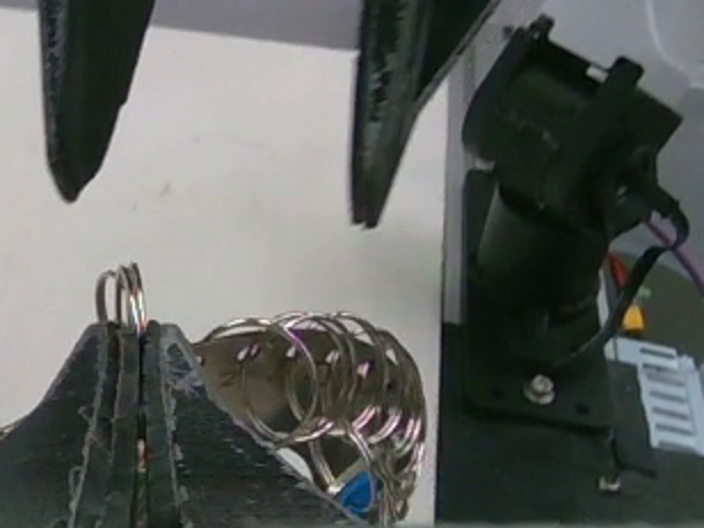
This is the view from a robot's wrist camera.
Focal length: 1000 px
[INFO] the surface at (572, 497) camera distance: 18.6 inches
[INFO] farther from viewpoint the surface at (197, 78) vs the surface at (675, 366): The surface at (197, 78)
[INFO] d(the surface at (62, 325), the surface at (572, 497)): 10.1 inches
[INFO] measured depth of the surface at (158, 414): 4.1 inches
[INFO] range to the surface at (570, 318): 21.4 inches
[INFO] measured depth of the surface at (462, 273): 22.1 inches
